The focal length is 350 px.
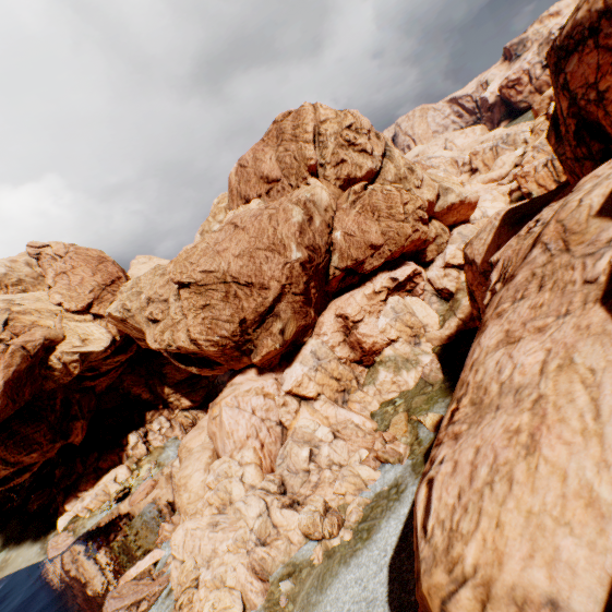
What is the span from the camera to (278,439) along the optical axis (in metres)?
36.1

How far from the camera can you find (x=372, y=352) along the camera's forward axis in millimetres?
40882

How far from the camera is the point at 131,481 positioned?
189 feet

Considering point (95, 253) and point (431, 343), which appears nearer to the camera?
point (431, 343)

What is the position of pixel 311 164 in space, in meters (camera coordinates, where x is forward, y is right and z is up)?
(42.29, 0.78, 17.52)

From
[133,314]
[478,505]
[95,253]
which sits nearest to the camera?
[478,505]

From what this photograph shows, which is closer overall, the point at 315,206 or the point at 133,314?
the point at 315,206

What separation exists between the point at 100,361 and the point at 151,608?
35455 mm

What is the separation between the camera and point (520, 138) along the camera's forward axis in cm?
7012

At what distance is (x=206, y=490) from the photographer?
30.5 metres

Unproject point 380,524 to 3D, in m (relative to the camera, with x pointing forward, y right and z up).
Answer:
(24.15, 5.14, -14.82)

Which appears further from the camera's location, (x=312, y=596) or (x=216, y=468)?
(x=216, y=468)

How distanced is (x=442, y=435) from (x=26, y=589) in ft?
193

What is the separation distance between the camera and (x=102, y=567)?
131 ft

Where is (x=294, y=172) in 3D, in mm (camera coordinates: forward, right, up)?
(43919, -1407, 17026)

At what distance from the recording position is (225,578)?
24.8 m

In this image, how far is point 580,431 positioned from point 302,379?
3300 centimetres

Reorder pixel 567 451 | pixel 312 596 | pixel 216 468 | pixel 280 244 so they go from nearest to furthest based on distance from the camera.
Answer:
1. pixel 567 451
2. pixel 312 596
3. pixel 216 468
4. pixel 280 244

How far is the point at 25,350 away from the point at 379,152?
5061 centimetres

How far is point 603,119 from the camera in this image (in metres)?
11.9

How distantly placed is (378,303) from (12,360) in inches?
1710

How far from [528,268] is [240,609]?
1043 inches

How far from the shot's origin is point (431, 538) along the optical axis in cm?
698
